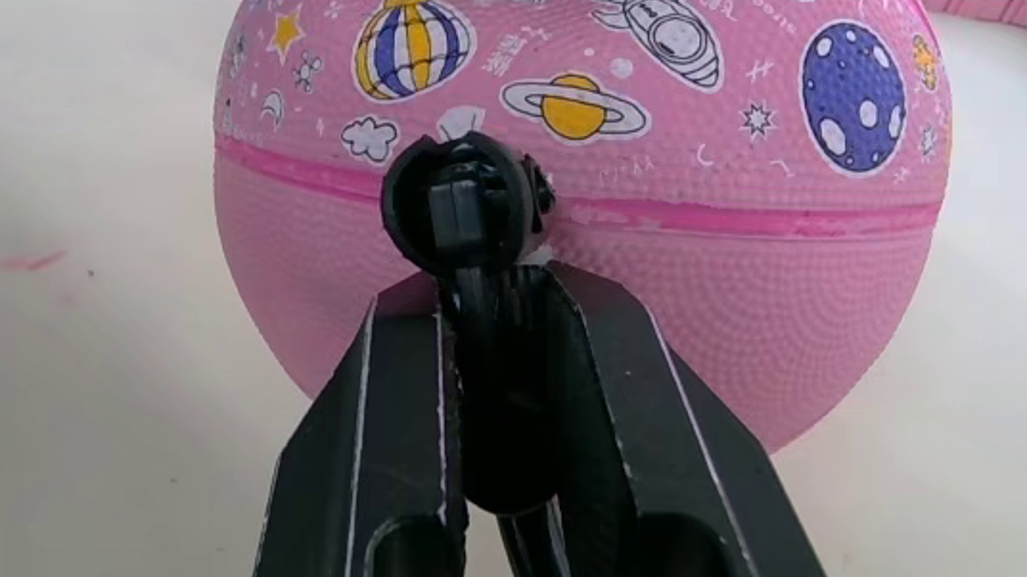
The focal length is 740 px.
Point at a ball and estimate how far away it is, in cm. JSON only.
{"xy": [725, 89], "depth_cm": 11.0}
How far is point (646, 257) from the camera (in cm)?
10.8
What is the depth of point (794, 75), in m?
0.113
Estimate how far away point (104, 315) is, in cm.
26.8
